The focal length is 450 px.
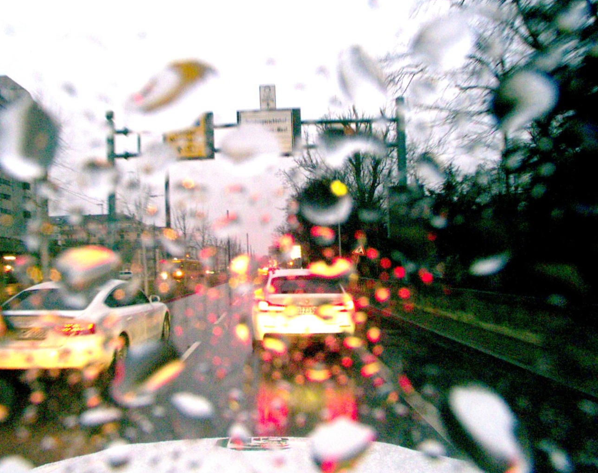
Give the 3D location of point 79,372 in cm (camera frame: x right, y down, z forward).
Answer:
(-238, 145, 452)

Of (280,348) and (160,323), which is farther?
(160,323)

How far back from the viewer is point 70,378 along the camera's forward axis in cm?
455

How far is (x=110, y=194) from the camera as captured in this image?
16.6m

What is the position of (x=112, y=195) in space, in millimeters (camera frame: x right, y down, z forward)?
(-7198, -1536, 16630)

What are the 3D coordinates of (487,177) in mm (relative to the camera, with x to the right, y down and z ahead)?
(6292, -1919, 16370)

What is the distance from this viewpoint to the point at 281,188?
670 inches

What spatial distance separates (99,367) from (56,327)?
716mm

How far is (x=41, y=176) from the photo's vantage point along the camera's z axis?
11697 millimetres

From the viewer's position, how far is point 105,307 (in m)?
4.93

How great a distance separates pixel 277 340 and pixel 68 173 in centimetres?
831

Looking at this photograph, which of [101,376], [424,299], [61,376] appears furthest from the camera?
[424,299]

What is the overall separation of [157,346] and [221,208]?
9498 millimetres

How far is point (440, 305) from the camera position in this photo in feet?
39.8

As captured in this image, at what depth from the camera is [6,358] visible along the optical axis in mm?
4378

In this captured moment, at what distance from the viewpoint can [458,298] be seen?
11206 mm

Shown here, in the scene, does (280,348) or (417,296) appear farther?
(417,296)

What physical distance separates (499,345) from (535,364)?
1.44 metres

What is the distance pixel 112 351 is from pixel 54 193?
26.3 ft

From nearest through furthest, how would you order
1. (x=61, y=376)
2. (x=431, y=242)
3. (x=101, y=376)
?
(x=61, y=376) → (x=101, y=376) → (x=431, y=242)

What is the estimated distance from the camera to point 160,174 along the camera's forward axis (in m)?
16.4

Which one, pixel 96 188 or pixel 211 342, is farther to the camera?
pixel 96 188

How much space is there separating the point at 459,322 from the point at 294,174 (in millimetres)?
8281
